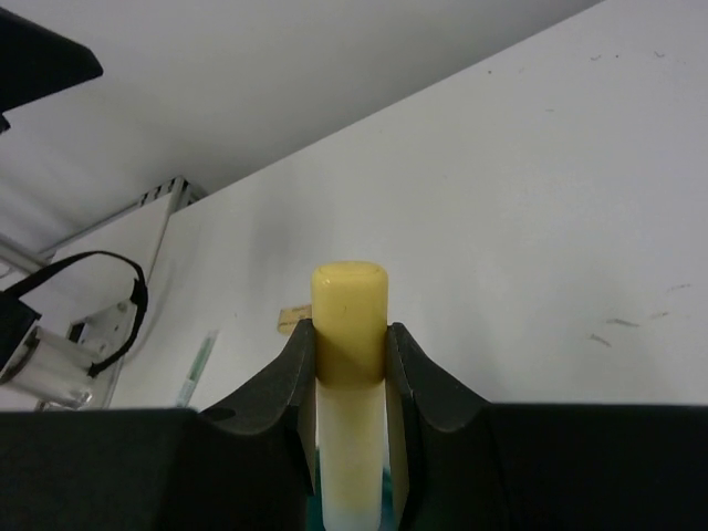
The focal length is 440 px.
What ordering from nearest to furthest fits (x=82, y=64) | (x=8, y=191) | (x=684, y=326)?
(x=82, y=64) → (x=684, y=326) → (x=8, y=191)

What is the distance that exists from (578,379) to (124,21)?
2.037 ft

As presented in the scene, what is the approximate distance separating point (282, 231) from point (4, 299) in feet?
0.877

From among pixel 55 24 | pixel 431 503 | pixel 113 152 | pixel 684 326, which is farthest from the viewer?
pixel 113 152

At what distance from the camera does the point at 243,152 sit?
0.676 metres

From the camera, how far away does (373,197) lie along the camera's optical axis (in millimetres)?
445

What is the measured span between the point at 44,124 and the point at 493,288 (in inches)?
26.59

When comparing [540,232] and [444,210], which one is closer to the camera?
[540,232]

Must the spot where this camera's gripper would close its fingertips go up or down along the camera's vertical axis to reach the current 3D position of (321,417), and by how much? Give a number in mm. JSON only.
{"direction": "down", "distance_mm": 29}

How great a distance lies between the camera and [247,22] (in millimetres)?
534

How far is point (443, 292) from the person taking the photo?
13.45 inches

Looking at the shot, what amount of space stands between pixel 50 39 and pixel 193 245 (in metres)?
0.375

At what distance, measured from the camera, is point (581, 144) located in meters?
0.359

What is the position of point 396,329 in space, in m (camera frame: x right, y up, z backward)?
(0.011, -0.018, -0.136)

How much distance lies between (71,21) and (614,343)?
0.668 m

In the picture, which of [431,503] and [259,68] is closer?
[431,503]

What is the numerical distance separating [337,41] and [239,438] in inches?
23.60

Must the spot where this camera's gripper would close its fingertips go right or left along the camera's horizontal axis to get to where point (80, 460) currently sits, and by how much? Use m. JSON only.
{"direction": "left", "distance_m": 0.018}

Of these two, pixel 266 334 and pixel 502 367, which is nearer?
pixel 502 367

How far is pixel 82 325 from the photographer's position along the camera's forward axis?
0.547 meters

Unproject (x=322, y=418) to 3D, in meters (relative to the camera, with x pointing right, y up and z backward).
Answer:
(-0.014, -0.051, -0.149)

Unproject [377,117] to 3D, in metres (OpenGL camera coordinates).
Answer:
(0.019, 0.185, -0.525)

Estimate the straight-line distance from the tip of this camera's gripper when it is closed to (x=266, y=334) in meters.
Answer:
0.275

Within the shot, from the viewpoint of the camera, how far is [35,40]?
19.8 centimetres

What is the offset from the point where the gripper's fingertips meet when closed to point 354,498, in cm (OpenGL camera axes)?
(0.0, -6.3, -1.3)

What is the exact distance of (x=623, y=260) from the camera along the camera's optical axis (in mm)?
289

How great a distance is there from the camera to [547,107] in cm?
40.1
